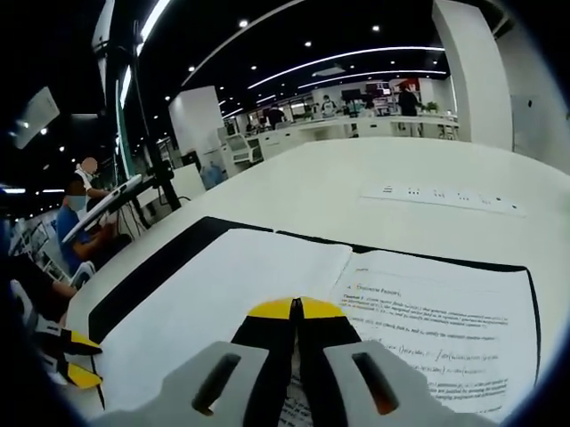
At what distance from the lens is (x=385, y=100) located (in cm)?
347.1

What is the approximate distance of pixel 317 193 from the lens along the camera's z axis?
312 mm

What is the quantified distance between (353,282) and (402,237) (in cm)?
8.4

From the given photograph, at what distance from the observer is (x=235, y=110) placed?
15.722 ft

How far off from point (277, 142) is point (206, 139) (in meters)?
2.446

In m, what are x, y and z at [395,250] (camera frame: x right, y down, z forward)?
(0.096, 0.030, 0.155)

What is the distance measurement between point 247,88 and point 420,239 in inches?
242.54

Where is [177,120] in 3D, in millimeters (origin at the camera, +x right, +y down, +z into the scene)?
(-2879, -2442, 3592)

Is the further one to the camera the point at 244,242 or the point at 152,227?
the point at 152,227

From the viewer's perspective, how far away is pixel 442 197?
0.206 metres

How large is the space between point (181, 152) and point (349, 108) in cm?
484.6

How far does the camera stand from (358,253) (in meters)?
0.153

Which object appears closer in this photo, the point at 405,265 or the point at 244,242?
the point at 405,265

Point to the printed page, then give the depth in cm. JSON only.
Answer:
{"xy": [436, 321], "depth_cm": 7.7}

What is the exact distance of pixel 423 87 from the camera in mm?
3648

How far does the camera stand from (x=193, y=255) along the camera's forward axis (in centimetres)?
22.9

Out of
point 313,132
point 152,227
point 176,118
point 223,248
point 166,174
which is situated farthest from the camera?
point 176,118

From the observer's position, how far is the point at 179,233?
304 mm
